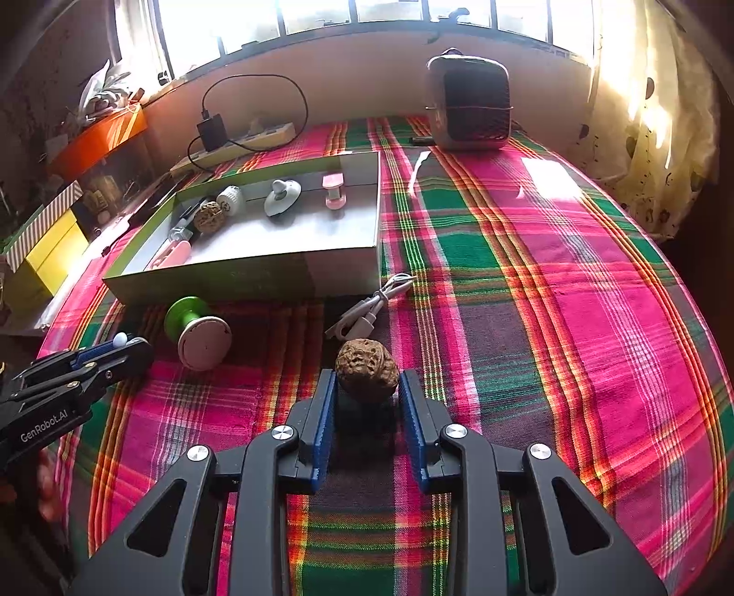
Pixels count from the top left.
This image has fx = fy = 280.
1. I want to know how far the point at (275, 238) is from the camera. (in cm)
21.7 cm
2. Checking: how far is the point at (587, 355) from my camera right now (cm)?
12.2 cm
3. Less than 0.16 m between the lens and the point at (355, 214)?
no
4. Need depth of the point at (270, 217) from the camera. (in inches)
9.5 in
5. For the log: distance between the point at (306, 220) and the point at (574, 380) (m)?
0.224 m
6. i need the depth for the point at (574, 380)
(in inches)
4.5 in
